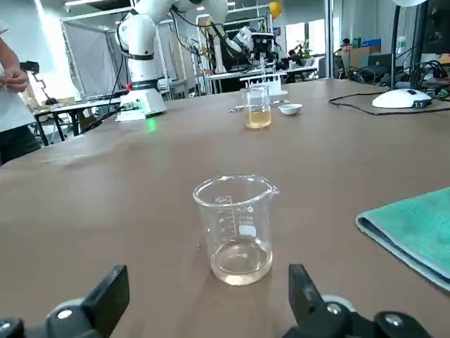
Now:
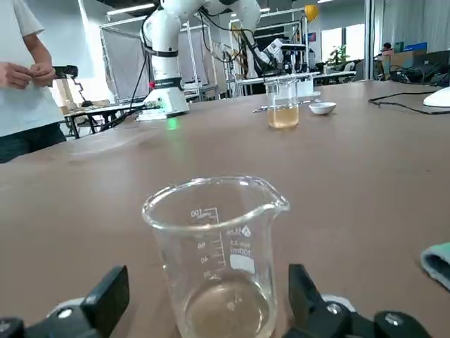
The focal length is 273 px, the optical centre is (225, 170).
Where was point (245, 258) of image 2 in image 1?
[249, 227]
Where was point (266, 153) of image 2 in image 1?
[247, 152]
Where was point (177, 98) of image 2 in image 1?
[155, 99]
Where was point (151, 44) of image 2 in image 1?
[128, 48]
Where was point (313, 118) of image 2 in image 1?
[283, 118]
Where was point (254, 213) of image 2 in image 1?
[259, 196]
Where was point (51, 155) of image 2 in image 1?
[43, 159]
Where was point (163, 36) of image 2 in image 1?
[139, 40]
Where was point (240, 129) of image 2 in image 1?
[220, 129]
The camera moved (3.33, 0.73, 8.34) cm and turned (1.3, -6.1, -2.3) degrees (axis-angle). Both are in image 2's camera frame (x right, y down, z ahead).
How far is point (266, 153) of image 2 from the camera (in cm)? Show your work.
In image 1: (247, 152)
Lens distortion: small
With the camera's turn undone = (247, 152) rotated by (-1.3, 6.1, 2.3) degrees = (277, 159)
Shift in x = 277 - 266 = 11 px
Pixels from centre = 277 - 225 = 52 px
Depth = (focal length * move right - pixels from centre * move ahead) / shift = (273 * 3.33 - 52 * 8.34) / 11 = (909.09 - 433.68) / 11 = 475.41 / 11 = 43.2 cm
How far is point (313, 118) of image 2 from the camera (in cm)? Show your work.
In image 1: (283, 118)
Lens distortion: small
With the camera's turn undone = (283, 118) rotated by (-1.3, 6.1, 2.3) degrees = (316, 126)
Shift in y = 126 - 118 = 8 px, too small to triangulate
Estimated depth: about 67.8 cm
